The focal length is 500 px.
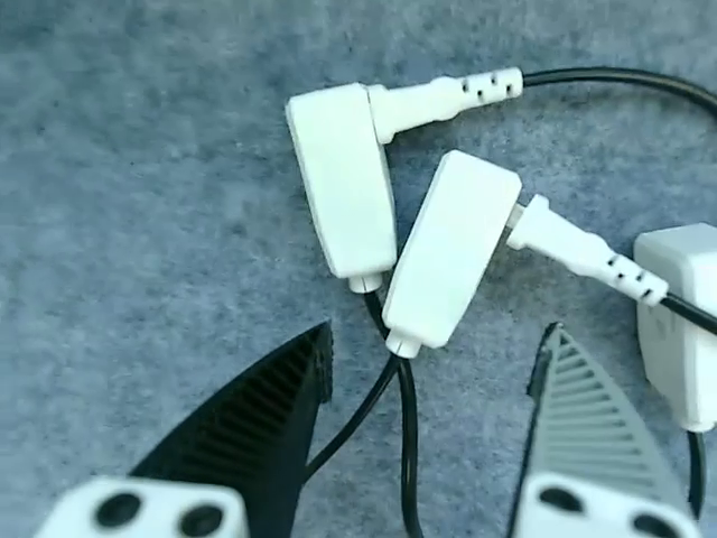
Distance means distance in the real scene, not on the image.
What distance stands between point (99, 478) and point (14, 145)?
0.139 metres

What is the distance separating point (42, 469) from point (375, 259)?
0.188 meters

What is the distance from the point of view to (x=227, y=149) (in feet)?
0.522

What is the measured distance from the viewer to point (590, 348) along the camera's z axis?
0.538 feet

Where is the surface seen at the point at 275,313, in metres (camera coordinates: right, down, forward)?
(-0.029, 0.015, 0.177)

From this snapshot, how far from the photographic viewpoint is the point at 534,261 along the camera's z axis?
157 millimetres

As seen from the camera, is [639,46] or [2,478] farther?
[2,478]

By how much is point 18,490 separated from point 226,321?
14.1cm

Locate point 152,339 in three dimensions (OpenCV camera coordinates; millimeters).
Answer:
(-76, 26, 189)

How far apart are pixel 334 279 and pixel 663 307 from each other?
96 mm

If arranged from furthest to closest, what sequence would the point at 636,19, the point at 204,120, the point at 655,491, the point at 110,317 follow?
the point at 110,317, the point at 204,120, the point at 636,19, the point at 655,491

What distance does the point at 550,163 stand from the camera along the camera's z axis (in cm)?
14.6

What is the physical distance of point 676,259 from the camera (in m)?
0.127

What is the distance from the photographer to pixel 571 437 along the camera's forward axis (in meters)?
0.090

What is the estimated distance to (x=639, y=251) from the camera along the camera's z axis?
140 mm

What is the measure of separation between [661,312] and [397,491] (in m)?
0.115

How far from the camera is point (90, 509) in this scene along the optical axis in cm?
7.1

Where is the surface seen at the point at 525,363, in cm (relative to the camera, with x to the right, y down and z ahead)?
(5.6, 3.1, 16.9)

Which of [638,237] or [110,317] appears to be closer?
[638,237]

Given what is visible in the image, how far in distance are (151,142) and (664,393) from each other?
171 mm

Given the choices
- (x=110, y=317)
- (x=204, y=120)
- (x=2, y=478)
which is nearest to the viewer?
(x=204, y=120)

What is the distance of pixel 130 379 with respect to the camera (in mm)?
197

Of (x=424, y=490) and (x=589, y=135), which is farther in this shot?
(x=424, y=490)
